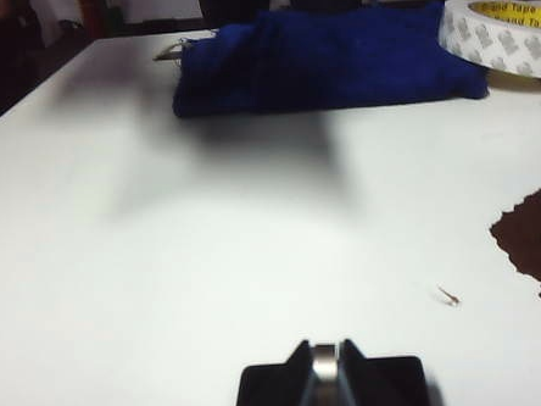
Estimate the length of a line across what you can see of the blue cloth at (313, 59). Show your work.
True span ≈ 19.5 cm
Endpoints: (182, 67), (446, 52)
Span in the image = sqrt((446 - 182)^2 + (67 - 52)^2) = 264 px
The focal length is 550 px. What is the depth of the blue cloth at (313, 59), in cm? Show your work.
Distance = focal length * true span / span in the image = 550 * 19.5 / 264 = 40.6 cm
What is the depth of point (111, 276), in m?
0.231
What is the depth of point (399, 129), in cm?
32.4
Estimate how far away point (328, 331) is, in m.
0.196
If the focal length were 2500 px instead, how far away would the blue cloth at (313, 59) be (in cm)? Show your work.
Distance = focal length * true span / span in the image = 2500 * 19.5 / 264 = 184.7 cm
